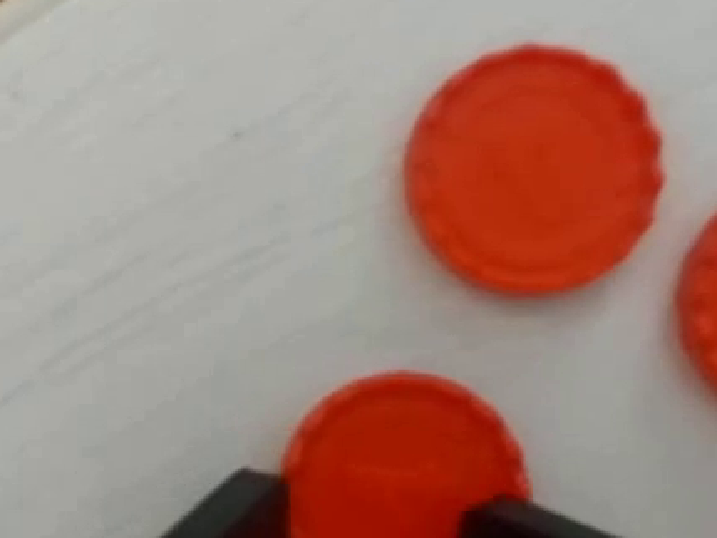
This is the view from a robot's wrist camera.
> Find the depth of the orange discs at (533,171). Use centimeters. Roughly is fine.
Around 16 cm
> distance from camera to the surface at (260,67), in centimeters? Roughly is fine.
Around 16 cm
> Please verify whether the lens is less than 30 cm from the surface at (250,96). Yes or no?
Yes
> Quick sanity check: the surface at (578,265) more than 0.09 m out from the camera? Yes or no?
Yes
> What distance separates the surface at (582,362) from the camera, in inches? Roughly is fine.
Around 7 in
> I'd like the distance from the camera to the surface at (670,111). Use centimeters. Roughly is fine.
Around 17 cm
